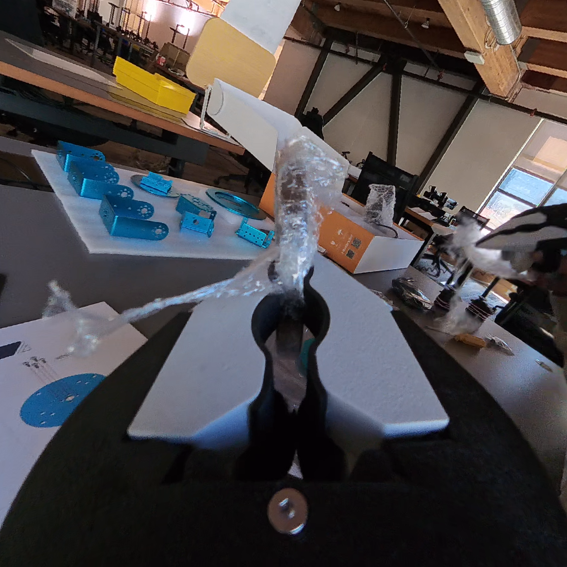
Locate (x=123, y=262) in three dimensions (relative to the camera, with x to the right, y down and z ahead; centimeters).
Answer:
(-16.7, -2.2, 35.7)

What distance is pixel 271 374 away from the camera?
0.255ft

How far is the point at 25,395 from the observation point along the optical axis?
0.20m

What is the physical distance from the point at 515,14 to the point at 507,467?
524.2 centimetres

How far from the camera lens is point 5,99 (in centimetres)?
97.0

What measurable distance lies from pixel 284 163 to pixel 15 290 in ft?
0.83

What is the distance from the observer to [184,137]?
131.4 cm

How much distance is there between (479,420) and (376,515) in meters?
0.03

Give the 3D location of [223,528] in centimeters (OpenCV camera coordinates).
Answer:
(-0.8, 3.5, 4.9)

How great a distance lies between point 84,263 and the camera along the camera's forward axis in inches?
12.94

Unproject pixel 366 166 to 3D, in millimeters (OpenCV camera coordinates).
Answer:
(649, -911, 2537)

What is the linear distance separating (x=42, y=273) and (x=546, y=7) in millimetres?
5779

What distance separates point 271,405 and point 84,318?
0.24 metres

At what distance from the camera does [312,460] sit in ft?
0.78

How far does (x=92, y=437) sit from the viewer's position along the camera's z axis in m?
0.07

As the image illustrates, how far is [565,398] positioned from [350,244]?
0.46 m

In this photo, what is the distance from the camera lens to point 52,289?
28.2 cm

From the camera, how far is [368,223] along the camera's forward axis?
81.8 centimetres
